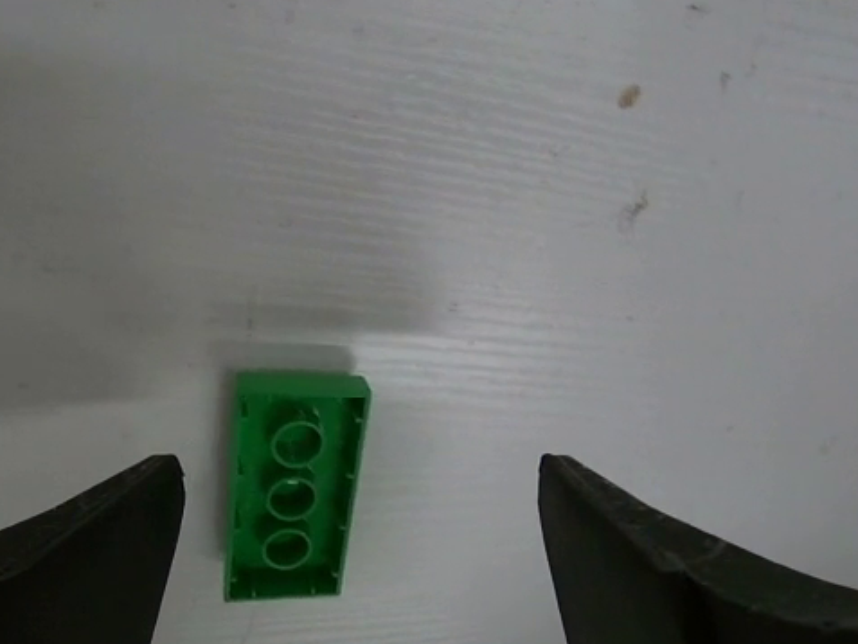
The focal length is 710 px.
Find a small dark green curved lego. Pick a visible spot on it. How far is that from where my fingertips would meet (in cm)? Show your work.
Where the fingertips would meet: at (355, 470), depth ~ 14.9 cm
Small dark green curved lego: at (299, 420), depth ~ 16.5 cm
Forward = object depth - fingertip depth = 16.5 - 14.9 = 1.6 cm
Right of the fingertips ~ -1.4 cm
Down from the fingertips ~ -1.0 cm
Total distance = sqrt(forward**2 + right**2 + down**2) = sqrt(1.6**2 + (-1.4)**2 + (-1.0)**2) = 2.3 cm
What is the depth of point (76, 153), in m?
0.14
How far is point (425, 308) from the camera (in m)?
0.17
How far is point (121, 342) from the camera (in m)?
0.16
